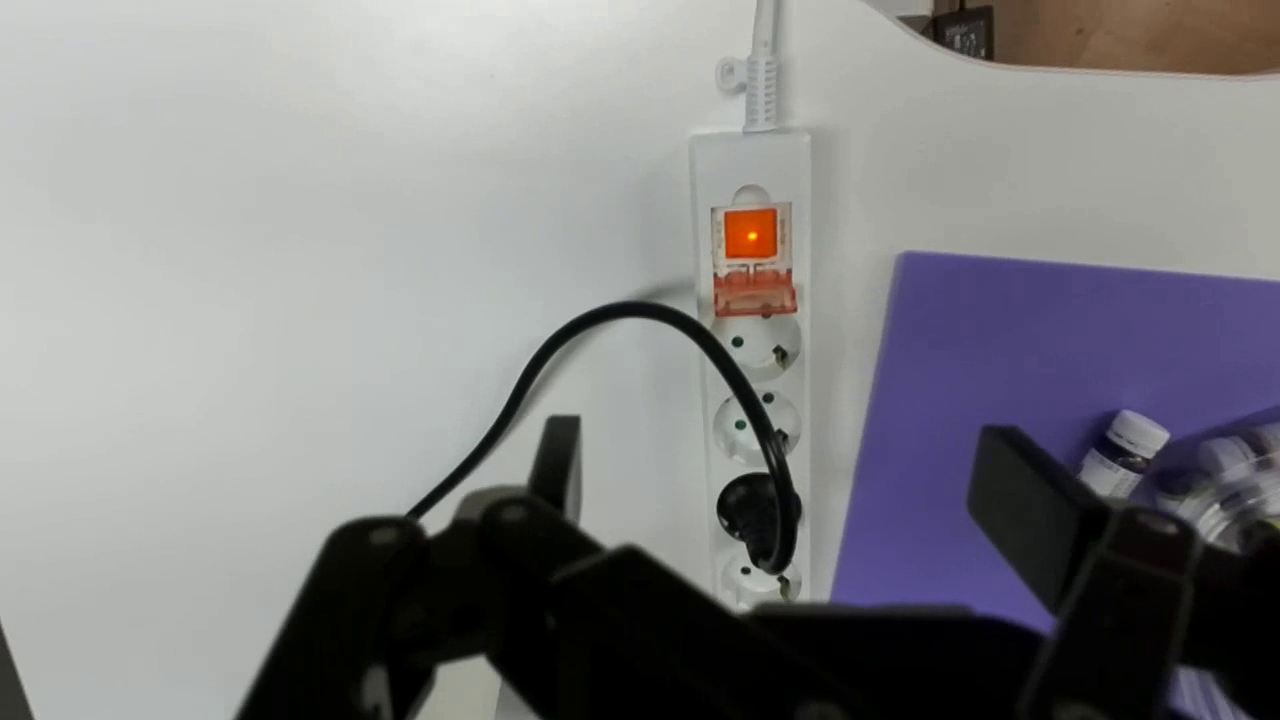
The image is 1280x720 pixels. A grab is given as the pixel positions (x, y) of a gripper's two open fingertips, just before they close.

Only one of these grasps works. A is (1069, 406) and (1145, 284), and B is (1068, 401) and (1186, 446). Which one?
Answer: B

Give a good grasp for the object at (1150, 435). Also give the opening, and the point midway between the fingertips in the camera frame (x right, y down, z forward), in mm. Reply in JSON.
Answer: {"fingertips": [[1038, 459], [1196, 437]], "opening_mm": 73, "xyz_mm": [232, 42, 361]}

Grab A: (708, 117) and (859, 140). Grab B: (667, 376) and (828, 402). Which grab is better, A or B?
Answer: B

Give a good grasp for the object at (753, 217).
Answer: [[692, 443], [818, 438]]

